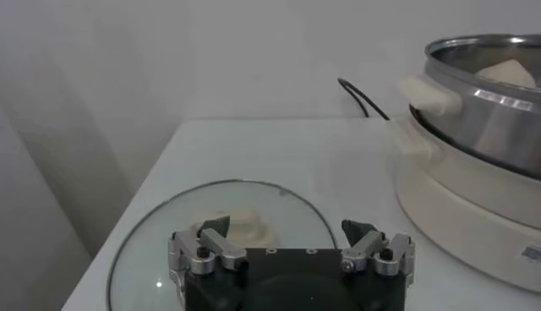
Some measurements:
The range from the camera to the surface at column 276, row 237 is 0.37 meters.
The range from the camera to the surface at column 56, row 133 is 0.69 meters.
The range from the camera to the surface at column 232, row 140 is 0.59 meters.
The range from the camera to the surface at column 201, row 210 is 0.41 meters.
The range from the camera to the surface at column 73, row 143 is 0.70 meters.
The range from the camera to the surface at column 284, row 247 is 0.36 meters.
